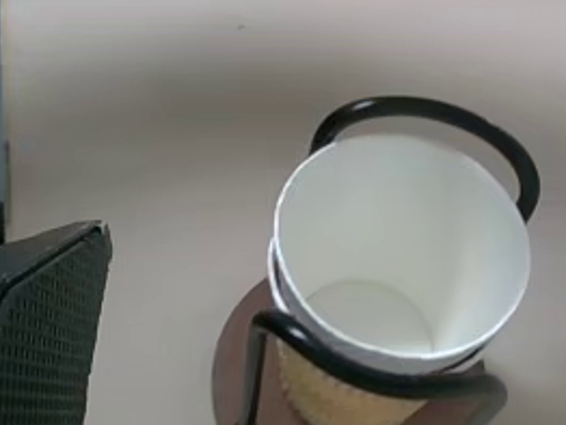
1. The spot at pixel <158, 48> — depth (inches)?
About 16.0 inches.
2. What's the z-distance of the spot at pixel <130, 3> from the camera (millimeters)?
The spot at pixel <130, 3> sits about 421 millimeters away.
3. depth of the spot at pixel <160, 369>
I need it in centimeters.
Estimated at 32.2 centimeters.
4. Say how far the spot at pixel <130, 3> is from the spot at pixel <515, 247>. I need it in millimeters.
They're about 255 millimeters apart.
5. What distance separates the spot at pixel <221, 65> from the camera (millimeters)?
About 403 millimeters from the camera.
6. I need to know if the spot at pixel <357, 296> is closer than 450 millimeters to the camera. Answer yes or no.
Yes.
